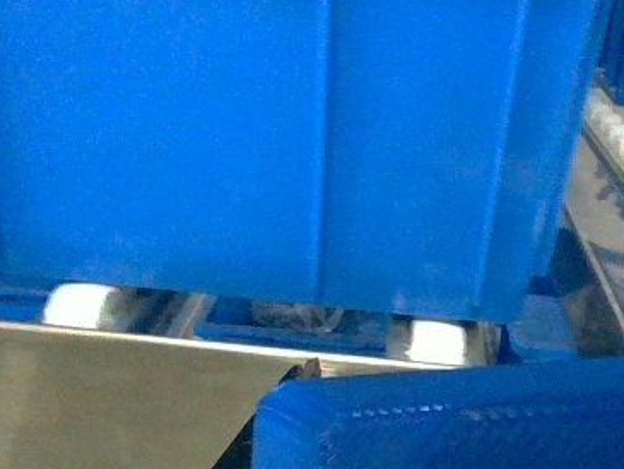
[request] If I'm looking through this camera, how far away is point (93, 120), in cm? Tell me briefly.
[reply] The depth is 26.1 cm.
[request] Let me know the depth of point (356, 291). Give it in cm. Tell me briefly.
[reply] Roughly 27.9 cm.
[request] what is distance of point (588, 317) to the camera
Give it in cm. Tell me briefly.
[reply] 27.4 cm or so.
